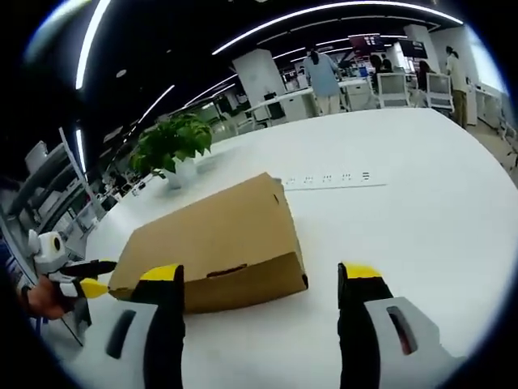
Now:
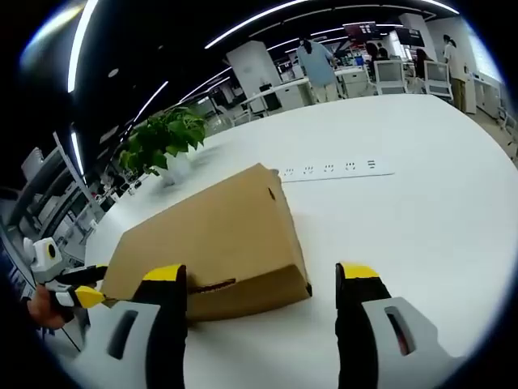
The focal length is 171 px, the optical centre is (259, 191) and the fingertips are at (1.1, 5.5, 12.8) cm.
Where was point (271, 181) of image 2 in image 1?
[276, 188]
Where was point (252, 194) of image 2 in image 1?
[258, 199]
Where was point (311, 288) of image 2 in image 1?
[307, 279]
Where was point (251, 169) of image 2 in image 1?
[258, 178]
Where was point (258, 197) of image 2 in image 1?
[264, 202]
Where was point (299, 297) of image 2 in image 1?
[296, 289]
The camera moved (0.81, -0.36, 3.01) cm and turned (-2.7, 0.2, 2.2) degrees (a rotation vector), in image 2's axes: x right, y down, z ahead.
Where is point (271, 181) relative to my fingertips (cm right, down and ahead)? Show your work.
In image 1: (276, 188)
Lens distortion: small
Corrected for the turn = (276, 188) rotated by (2.7, -0.2, -2.2) degrees = (275, 179)
Parallax in x = 275 - 271 = 4 px, too small to triangulate
Estimated depth ~ 17.2 cm
Right of the camera = (x - centre x) * depth / focal length = (271 - 259) * 17.2 / 171 = 1.2 cm
Down from the camera = (y - centre y) * depth / focal length = (181 - 191) * 17.2 / 171 = -1.0 cm
Offset = (right, down, depth) - fingertips = (1.2, -1.0, 17.2) - (1.1, 5.5, 12.8) = (0.1, -6.5, 4.4) cm
Between the fingers? no
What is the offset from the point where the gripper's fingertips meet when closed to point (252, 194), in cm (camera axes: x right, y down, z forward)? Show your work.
In image 1: (258, 199)
Lens distortion: small
Corrected for the turn = (258, 199) rotated by (2.7, -0.2, -2.2) degrees = (258, 191)
Parallax in x = 258 - 252 = 6 px, too small to triangulate
Estimated depth ~ 16.3 cm
Right of the camera = (x - centre x) * depth / focal length = (252 - 259) * 16.3 / 171 = -0.7 cm
Down from the camera = (y - centre y) * depth / focal length = (194 - 191) * 16.3 / 171 = 0.3 cm
Offset = (right, down, depth) - fingertips = (-0.7, 0.3, 16.3) - (1.1, 5.5, 12.8) = (-1.8, -5.2, 3.5) cm
Between the fingers? no
